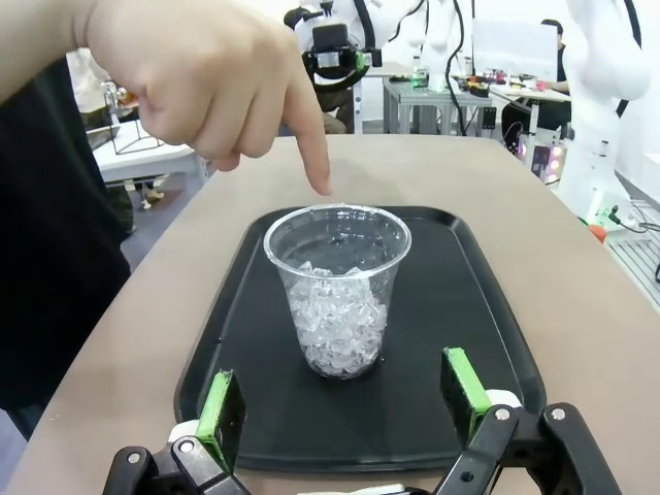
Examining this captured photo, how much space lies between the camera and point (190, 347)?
30.1 centimetres

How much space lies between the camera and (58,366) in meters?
0.341

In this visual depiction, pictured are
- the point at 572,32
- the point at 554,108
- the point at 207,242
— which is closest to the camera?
the point at 207,242

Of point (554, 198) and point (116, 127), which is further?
point (116, 127)

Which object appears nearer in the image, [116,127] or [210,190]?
[210,190]

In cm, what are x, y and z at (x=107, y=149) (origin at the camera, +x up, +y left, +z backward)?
(33.8, 65.8, -87.5)

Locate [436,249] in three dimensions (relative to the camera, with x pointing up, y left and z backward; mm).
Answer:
(22, -109, -409)

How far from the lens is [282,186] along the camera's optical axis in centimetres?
57.4

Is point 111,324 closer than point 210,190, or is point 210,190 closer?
point 111,324

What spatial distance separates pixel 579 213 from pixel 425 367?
24.52 inches

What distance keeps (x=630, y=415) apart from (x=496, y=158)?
0.582 m

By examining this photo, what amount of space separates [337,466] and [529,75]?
2.563 meters

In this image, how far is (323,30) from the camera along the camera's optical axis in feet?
1.557

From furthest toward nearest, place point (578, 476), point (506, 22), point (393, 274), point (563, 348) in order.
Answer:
point (506, 22), point (563, 348), point (393, 274), point (578, 476)

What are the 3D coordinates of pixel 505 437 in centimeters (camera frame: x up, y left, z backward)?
(-4.6, -4.5, -8.7)

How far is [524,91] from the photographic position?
203.9cm

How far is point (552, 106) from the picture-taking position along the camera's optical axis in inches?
90.55

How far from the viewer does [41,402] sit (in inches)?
12.90

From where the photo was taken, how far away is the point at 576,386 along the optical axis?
24.9 centimetres

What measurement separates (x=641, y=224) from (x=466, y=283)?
0.642 metres

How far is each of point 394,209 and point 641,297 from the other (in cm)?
33.1

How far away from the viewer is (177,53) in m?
0.132

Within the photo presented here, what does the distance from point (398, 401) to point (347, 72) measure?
44.8cm
